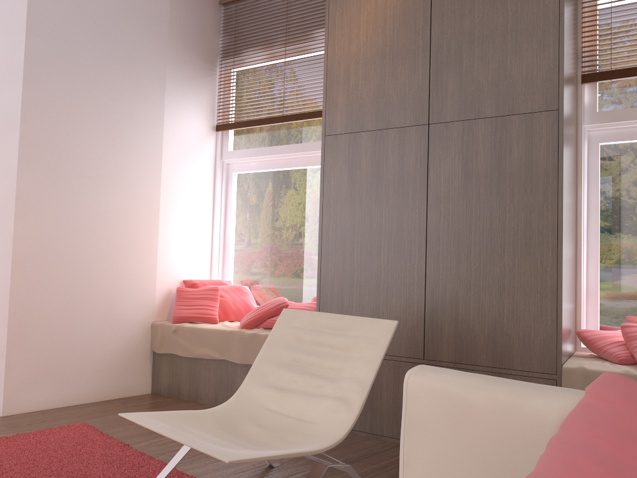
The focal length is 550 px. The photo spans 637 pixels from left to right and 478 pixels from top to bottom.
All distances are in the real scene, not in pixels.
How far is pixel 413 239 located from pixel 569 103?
1.11 meters

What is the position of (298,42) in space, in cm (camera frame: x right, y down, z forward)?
(-15, -155, 435)

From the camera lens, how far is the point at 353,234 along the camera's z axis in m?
3.32

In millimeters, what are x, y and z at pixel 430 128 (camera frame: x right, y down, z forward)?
(634, -623, 3114)

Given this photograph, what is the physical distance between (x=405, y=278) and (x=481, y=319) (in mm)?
477

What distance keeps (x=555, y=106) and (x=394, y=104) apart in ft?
2.89

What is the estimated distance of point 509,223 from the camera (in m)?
2.86

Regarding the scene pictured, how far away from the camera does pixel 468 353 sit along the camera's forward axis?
9.60 feet

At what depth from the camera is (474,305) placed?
9.60 ft

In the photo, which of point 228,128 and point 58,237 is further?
point 228,128

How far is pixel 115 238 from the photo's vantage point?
154 inches

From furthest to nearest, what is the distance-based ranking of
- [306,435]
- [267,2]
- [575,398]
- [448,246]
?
1. [267,2]
2. [448,246]
3. [306,435]
4. [575,398]

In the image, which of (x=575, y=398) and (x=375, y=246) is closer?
(x=575, y=398)

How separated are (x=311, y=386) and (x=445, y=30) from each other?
2.09m

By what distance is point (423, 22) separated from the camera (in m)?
3.18

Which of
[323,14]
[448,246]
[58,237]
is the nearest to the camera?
[448,246]

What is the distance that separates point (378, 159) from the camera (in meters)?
3.27

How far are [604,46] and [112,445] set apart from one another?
357 cm

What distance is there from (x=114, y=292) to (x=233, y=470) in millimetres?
1815

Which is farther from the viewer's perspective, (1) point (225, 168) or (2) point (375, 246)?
(1) point (225, 168)

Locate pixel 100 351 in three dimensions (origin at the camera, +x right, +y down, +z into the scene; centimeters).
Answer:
(-151, 78, 383)

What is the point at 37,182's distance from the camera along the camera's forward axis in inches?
140

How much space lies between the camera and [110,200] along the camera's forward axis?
3899 mm
